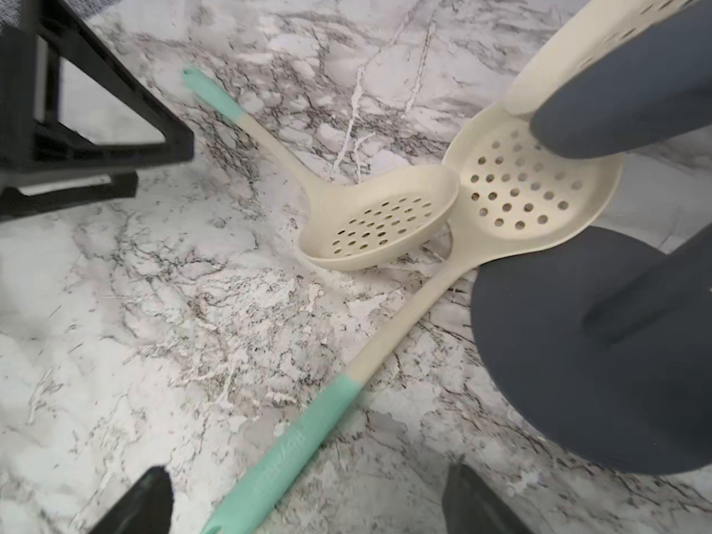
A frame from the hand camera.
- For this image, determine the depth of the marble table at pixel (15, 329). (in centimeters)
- 23.5cm
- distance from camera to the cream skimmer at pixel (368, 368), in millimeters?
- 212mm
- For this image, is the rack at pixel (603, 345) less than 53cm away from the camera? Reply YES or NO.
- YES
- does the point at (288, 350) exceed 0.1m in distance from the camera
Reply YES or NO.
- YES
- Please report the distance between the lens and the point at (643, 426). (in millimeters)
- 212mm
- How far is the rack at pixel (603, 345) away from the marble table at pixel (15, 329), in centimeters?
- 37.6cm
